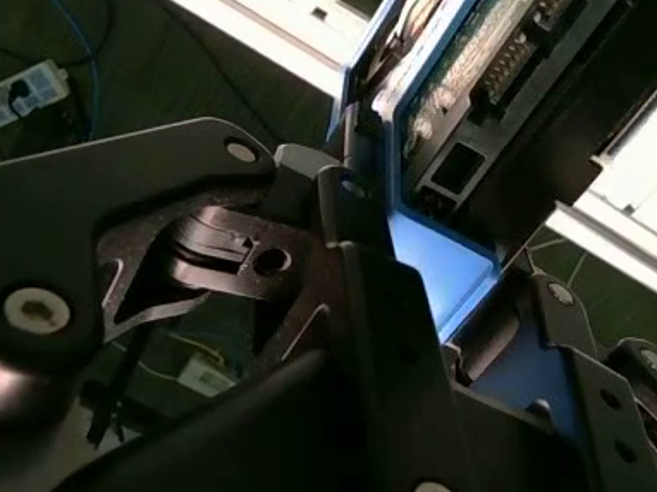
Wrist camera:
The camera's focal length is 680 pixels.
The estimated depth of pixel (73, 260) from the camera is eight centimetres.
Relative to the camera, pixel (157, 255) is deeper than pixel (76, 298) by three centimetres.
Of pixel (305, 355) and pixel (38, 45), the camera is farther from pixel (38, 45).
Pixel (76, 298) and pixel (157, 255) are three centimetres apart.
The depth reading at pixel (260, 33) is thirty-nine centimetres.
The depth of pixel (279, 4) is thirty-nine centimetres.
